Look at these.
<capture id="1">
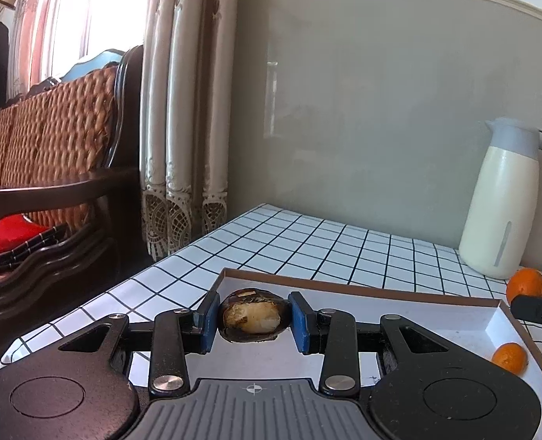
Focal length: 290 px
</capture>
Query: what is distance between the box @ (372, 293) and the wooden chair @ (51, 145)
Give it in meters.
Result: 0.983 metres or so.
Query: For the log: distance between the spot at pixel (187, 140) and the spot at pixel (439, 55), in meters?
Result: They're about 0.541 metres apart.
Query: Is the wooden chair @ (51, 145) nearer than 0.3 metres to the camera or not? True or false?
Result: false
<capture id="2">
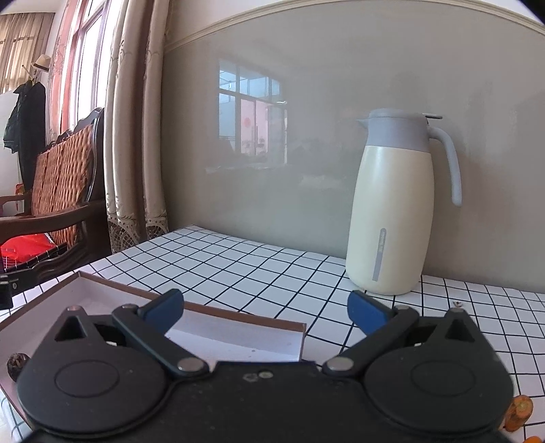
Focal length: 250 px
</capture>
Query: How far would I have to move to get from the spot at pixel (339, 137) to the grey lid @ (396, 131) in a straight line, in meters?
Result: Around 0.156 metres, point to point.
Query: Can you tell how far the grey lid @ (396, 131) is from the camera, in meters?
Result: Estimated at 0.290 metres.
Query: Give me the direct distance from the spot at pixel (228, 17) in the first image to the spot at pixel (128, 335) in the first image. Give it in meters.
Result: approx 0.633 metres
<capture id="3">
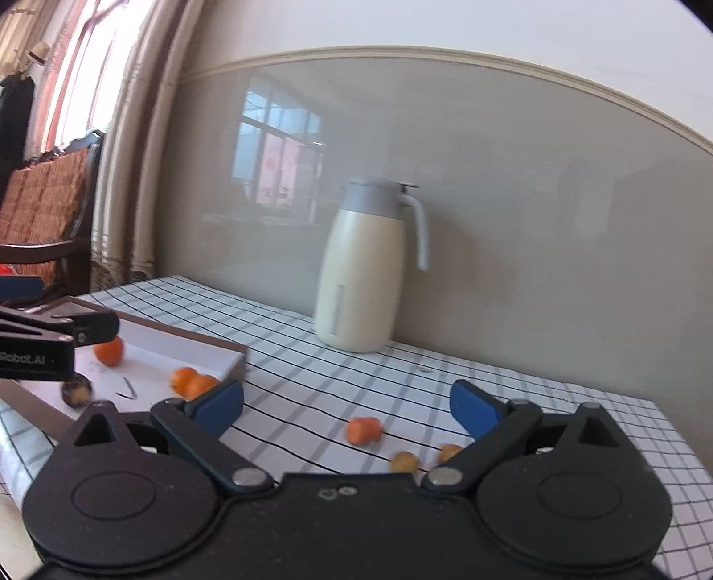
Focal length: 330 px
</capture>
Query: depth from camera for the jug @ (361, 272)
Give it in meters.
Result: The camera is 0.487 metres from the jug @ (361, 272).
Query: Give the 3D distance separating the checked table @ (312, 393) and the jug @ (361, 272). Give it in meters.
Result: 0.191 metres or so.
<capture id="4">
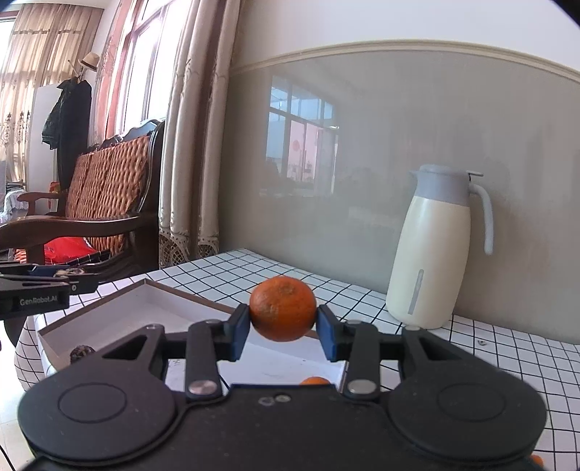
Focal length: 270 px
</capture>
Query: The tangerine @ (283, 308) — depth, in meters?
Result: Its depth is about 0.127 metres.
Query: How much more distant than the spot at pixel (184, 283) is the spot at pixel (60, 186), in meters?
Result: The spot at pixel (60, 186) is 1.120 metres farther back.
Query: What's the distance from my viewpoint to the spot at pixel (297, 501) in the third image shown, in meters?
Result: About 0.051 metres from the camera.
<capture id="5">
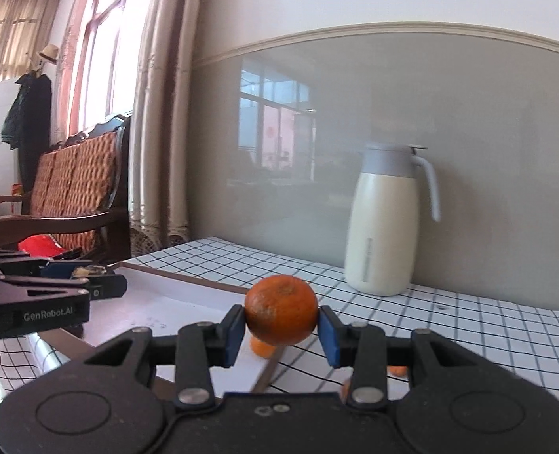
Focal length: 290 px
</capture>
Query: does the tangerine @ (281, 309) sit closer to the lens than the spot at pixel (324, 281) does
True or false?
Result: true
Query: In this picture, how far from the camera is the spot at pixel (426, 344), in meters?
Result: Its depth is about 0.078 metres.
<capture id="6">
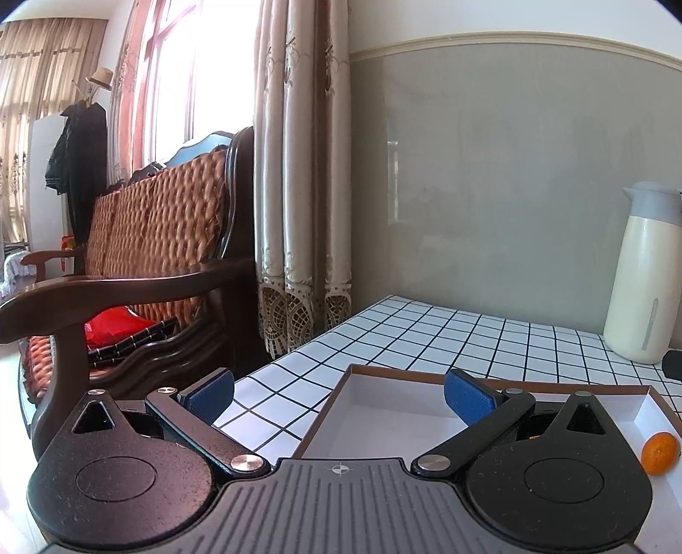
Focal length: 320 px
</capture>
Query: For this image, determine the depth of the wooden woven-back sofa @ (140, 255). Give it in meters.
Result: I'd say 0.932 metres.
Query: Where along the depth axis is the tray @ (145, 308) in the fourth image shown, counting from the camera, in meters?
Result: Close to 0.384 metres.
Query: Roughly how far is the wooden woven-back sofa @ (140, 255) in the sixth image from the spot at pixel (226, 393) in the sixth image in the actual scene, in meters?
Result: I'd say 1.044 metres.
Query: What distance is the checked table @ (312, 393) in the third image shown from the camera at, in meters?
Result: About 0.392 metres.
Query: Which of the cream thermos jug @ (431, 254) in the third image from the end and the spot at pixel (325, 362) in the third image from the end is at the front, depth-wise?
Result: I'd say the spot at pixel (325, 362) in the third image from the end.
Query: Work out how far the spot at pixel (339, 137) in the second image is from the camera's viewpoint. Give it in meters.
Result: 0.435 metres or so.
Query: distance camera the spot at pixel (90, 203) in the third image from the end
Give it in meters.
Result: That's 1.154 metres.
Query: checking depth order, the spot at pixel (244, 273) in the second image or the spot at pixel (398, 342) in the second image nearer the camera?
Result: I'd say the spot at pixel (398, 342) in the second image.
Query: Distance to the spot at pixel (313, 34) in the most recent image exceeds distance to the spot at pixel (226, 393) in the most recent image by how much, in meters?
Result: Looks like 0.375 metres.
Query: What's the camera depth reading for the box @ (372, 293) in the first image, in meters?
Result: It's about 0.273 metres away.
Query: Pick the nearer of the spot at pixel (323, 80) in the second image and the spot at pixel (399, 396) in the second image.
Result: The spot at pixel (399, 396) in the second image.
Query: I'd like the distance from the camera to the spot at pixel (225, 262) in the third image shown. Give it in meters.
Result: 0.718 metres.
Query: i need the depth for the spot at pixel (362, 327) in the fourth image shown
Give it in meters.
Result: 0.094 metres, roughly.
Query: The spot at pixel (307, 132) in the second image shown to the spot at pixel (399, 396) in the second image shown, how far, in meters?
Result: It's about 0.482 metres.
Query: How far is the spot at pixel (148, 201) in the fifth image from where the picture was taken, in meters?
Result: Roughly 0.792 metres.
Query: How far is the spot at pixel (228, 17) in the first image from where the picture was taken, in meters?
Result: Roughly 0.509 metres from the viewpoint.
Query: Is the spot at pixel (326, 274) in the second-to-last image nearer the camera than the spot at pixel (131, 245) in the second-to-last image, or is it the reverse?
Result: Should be the spot at pixel (326, 274) in the second-to-last image.
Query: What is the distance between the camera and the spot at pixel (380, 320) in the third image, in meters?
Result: The camera is 0.515 metres from the spot at pixel (380, 320) in the third image.
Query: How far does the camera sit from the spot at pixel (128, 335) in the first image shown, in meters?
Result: Roughly 0.085 metres from the viewpoint.
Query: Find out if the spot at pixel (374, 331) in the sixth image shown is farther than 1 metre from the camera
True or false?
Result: false
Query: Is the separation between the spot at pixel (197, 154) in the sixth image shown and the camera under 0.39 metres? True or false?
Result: false
